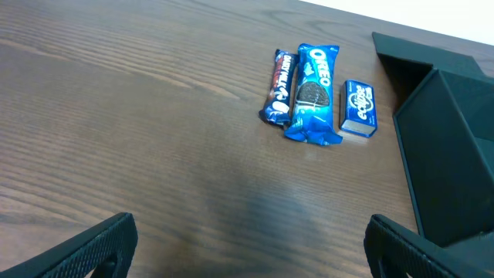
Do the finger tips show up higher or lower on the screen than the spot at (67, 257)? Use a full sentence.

The finger tips are higher in the frame.

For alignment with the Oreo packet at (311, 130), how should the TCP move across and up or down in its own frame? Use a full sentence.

To center the Oreo packet at (311, 130) on the tool axis, the gripper moves 2.6 in to the right and 1.3 in down.

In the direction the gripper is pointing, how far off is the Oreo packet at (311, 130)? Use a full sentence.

Along the tool axis, the Oreo packet at (311, 130) sits beyond the tool tip by 6.6 in.

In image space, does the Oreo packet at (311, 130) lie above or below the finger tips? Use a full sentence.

The Oreo packet at (311, 130) appears above the finger tips in the image.

